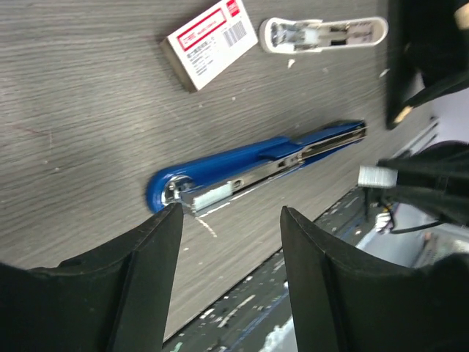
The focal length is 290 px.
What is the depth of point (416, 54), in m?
0.436
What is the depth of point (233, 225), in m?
0.264
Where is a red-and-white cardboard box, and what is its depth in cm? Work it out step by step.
Position in the image: (207, 44)
Edges: (196, 18), (228, 66)
Size in the image = sqrt((228 - 196)**2 + (66 - 18)**2) = 58 px
True size ~ 3.7 cm
Depth = focal length * true size / size in the image = 290 * 3.7 / 58 = 18.5 cm
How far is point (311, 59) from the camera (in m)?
0.299
